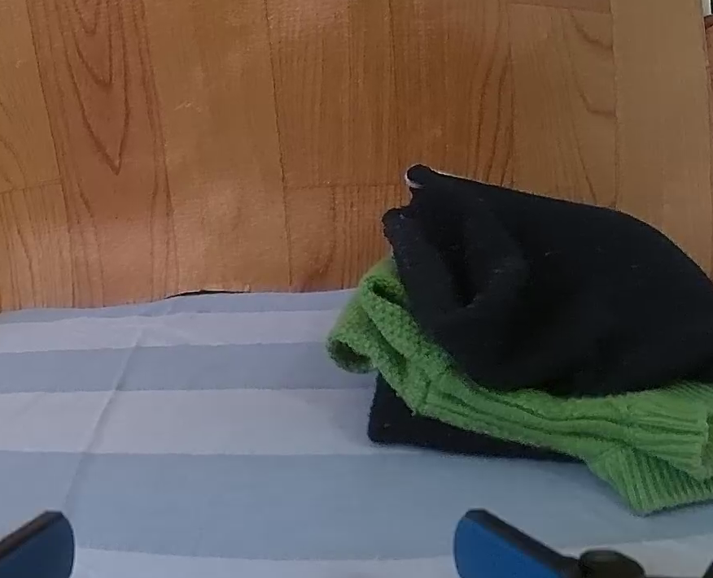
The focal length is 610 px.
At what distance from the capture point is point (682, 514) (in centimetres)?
20.5

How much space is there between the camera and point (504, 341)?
0.226m

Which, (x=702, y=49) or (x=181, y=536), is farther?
(x=702, y=49)

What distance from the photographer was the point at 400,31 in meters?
0.428

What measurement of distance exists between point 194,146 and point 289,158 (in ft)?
0.242

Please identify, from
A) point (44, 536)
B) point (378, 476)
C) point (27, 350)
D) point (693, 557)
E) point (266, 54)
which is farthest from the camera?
point (266, 54)

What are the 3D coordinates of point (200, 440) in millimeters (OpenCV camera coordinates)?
(-72, 70, 268)

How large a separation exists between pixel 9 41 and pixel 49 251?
18.4 centimetres

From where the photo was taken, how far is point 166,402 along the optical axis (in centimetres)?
30.0

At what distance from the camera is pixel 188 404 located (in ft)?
0.984

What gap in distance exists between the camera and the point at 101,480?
9.26 inches

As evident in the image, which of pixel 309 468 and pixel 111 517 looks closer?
pixel 111 517

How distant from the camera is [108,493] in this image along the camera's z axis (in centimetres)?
22.7

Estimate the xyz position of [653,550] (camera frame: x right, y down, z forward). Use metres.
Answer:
(0.114, 0.091, 0.189)

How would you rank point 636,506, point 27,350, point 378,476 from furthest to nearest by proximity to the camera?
point 27,350
point 378,476
point 636,506

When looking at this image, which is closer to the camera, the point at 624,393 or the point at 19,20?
the point at 624,393

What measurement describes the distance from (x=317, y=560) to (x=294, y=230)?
318 millimetres

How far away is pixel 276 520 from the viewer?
21.3 centimetres

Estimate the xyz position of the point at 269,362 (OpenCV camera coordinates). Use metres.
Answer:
(-0.050, 0.042, 0.347)

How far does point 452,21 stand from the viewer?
428 millimetres

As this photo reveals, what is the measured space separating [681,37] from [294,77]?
1.073 feet

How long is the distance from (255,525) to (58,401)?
15.9 centimetres

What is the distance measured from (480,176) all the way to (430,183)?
157mm
